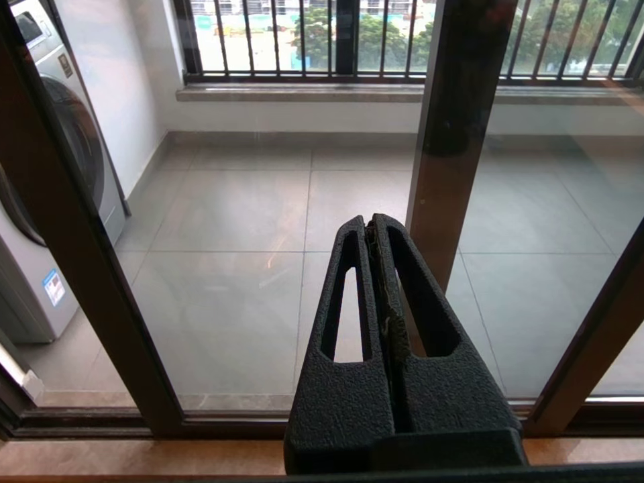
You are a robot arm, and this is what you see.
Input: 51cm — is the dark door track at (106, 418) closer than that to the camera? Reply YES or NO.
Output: NO.
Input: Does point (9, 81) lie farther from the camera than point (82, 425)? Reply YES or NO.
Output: NO.
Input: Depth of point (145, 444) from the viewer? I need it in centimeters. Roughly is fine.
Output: 116
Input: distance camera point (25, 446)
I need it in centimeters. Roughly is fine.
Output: 117
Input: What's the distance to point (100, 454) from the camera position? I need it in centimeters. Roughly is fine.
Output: 115
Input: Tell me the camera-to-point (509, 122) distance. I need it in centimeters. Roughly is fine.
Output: 50
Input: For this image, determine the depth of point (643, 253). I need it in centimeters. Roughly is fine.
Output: 55
